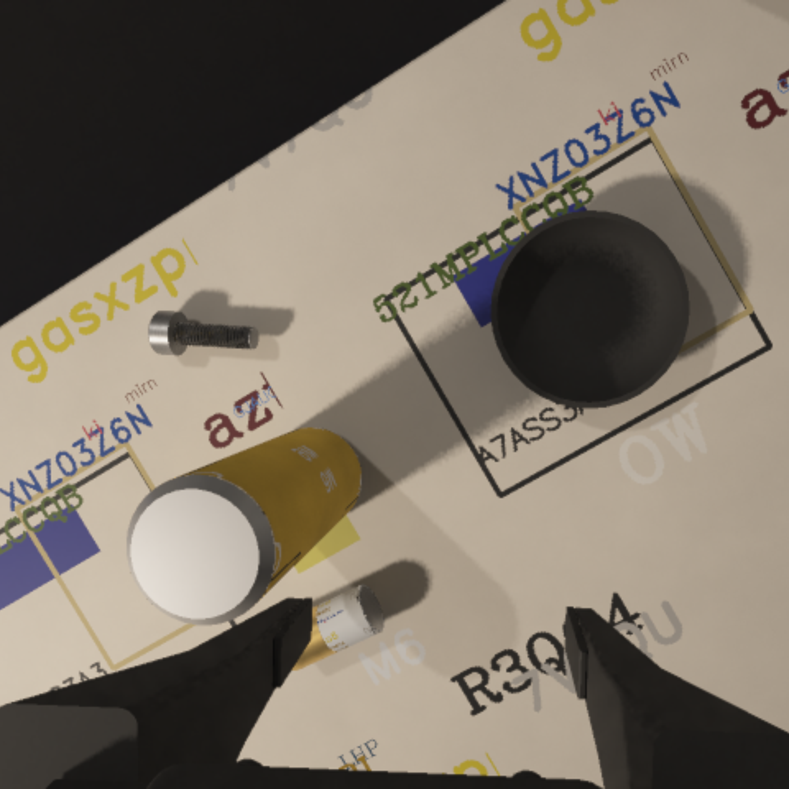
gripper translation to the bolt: Left 5.6 inches, up 3.1 inches and forward 7.0 inches
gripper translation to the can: Left 2.8 inches, up 0.4 inches and forward 2.3 inches
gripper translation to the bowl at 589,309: Right 2.4 inches, up 3.5 inches and forward 7.1 inches
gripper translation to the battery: Left 2.4 inches, down 2.7 inches and forward 6.6 inches
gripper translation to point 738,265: Right 5.3 inches, up 4.4 inches and forward 7.1 inches
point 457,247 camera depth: 13.7 inches
